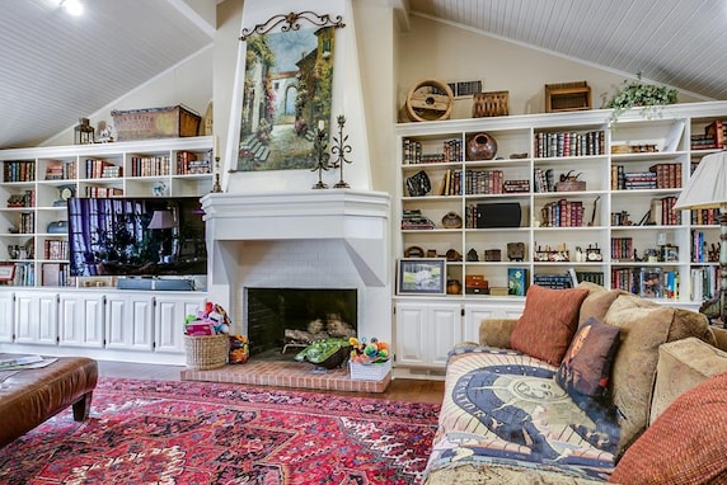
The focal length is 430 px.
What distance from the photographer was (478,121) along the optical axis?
3820 millimetres

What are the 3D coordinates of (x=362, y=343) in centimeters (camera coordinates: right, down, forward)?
(0, 85, 361)

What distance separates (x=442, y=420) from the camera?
1685 mm

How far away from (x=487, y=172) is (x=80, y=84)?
4.18 metres

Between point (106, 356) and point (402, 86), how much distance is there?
413cm

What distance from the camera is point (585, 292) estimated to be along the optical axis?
7.88ft

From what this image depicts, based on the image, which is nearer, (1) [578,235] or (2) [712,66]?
(2) [712,66]

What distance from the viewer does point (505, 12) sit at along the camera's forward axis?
3.57 meters

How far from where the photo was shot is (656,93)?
11.1 ft

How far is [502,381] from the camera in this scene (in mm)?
2033

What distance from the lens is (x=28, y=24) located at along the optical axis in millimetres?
3597

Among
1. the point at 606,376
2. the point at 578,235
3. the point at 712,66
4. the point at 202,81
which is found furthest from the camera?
the point at 202,81

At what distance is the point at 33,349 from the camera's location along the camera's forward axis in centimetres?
474

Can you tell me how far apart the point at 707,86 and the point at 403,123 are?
96.3 inches

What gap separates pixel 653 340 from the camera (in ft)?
4.89

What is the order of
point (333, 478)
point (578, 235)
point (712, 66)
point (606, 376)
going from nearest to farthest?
point (606, 376) < point (333, 478) < point (712, 66) < point (578, 235)

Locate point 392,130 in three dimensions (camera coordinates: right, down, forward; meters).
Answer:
(0.26, -1.01, 3.88)

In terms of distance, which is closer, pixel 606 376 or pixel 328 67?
pixel 606 376

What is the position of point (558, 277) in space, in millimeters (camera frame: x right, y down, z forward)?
(1681, 301, 3667)

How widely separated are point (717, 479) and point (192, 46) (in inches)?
208

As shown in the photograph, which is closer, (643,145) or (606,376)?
(606,376)

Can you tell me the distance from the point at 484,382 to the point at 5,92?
5.01 meters

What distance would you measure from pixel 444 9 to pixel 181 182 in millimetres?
3162
